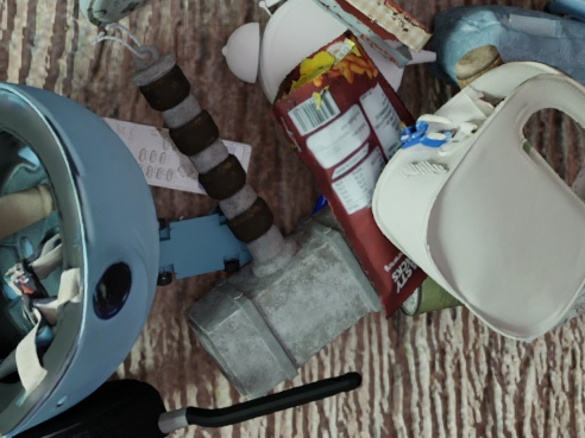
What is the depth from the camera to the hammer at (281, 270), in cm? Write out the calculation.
Edges: (109, 24), (308, 360)
Real size across the view ≈ 32.3 cm
Apparent size = √((308 − 109)² + (360 − 24)²) = 391 px
Focal length ≈ 1090 px
Depth = focal length × real size ÷ apparent size = 1090 × 32.3 ÷ 391 = 90.0 cm
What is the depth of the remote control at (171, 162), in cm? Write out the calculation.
Edges: (104, 121), (252, 149)
Real size across the view ≈ 13.1 cm
Apparent size = √((252 − 104)² + (149 − 121)²) = 151 px
Depth = focal length × real size ÷ apparent size = 1090 × 13.1 ÷ 151 = 94.6 cm
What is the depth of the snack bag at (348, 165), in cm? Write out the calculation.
Edges: (300, 61), (425, 278)
Real size across the view ≈ 20.5 cm
Apparent size = √((425 − 300)² + (278 − 61)²) = 250 px
Depth = focal length × real size ÷ apparent size = 1090 × 20.5 ÷ 250 = 89.4 cm
